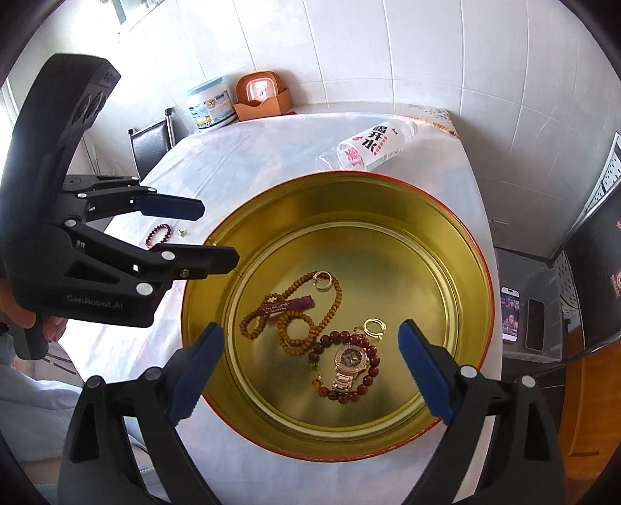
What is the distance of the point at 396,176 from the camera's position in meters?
0.350

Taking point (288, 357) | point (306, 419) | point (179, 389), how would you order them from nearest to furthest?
1. point (179, 389)
2. point (306, 419)
3. point (288, 357)

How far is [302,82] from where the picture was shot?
55.8 cm

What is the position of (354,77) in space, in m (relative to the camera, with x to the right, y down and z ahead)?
(0.115, -0.498, 0.507)

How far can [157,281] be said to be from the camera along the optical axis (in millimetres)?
88

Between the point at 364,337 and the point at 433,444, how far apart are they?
133 mm

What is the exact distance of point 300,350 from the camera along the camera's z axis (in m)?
0.227

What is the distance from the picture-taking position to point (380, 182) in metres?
0.235

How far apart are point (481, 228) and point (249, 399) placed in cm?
35.3

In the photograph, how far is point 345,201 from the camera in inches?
11.00

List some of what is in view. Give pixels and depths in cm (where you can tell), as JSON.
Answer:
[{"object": "dark red bead bracelet", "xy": [373, 352]}, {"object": "small earring", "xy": [181, 232], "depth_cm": 37.9}, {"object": "purple tube", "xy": [285, 305], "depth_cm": 25.2}, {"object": "jar", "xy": [208, 105], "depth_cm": 54.3}, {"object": "brown bead necklace", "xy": [334, 301]}, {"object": "ring", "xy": [323, 280]}]

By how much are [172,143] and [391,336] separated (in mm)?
1027

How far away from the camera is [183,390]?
0.225ft

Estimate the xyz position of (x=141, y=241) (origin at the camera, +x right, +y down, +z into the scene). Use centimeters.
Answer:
(-35.4, -3.5, 39.9)

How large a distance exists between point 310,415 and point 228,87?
872 millimetres

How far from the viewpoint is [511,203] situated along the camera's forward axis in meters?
0.640

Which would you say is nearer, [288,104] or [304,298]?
[304,298]

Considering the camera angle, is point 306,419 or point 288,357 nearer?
point 306,419
